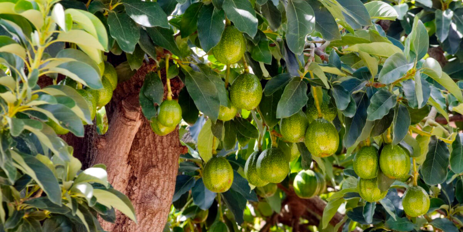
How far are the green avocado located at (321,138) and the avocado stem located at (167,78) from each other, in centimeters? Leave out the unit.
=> 41.8
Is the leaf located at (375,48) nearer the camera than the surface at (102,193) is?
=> No.
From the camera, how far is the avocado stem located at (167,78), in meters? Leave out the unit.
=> 1.928
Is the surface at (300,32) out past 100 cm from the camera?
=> Yes.
